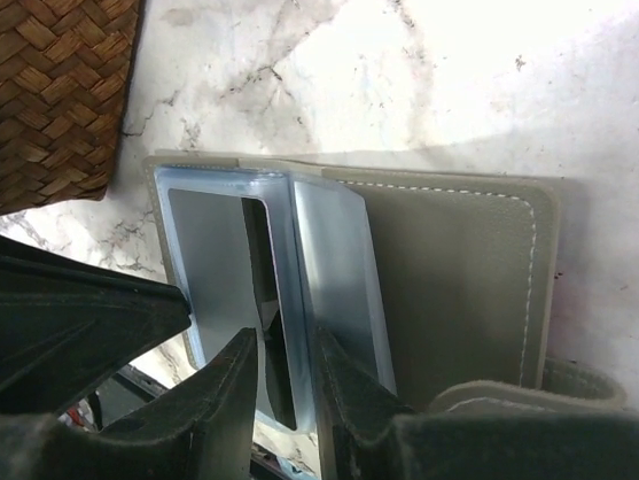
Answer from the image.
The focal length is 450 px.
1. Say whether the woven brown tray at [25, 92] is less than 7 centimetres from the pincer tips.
No.
